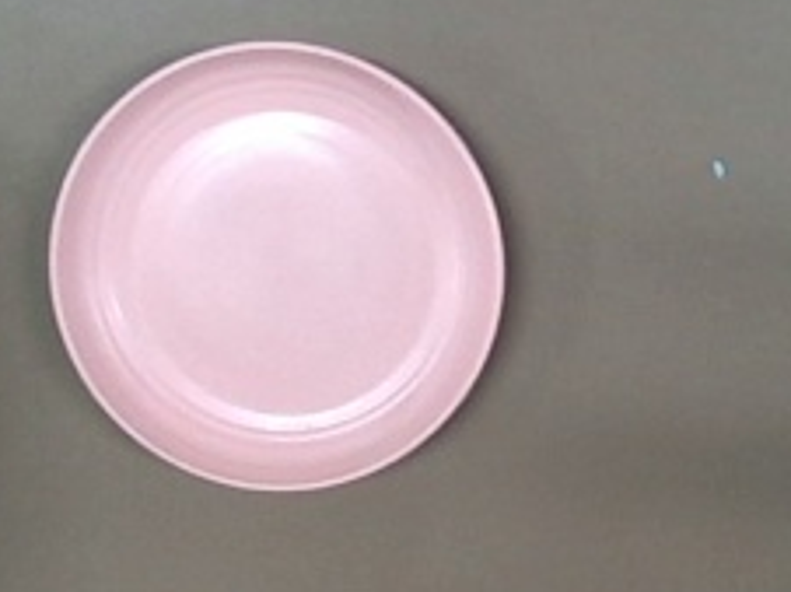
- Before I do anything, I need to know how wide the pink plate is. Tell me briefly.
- The pink plate has a width of 19.9 centimeters.
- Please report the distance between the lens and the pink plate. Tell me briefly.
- The camera sees the pink plate at a depth of 61.2 centimeters.
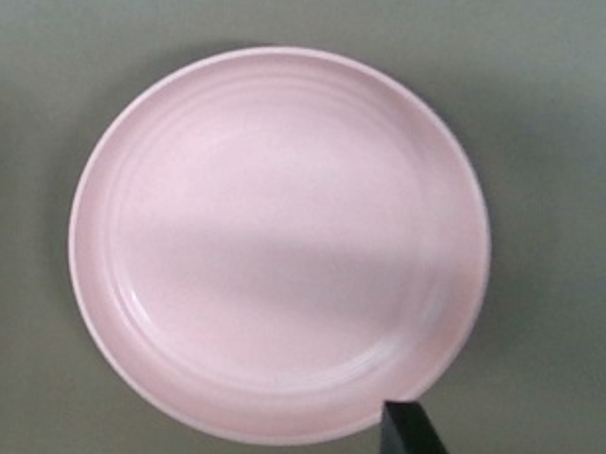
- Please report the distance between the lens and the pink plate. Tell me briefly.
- The camera sees the pink plate at a depth of 38.3 centimeters.
